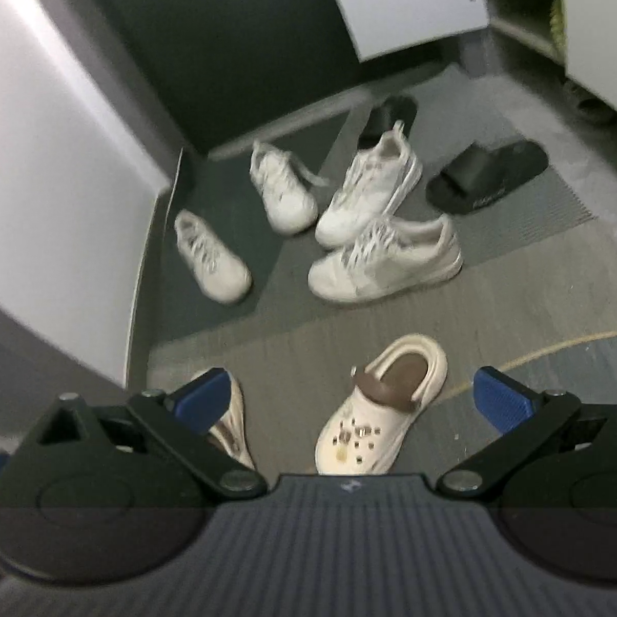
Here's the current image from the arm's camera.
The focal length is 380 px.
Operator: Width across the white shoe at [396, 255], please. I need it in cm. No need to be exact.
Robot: 12 cm
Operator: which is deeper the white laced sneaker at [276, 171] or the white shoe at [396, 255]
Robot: The white laced sneaker
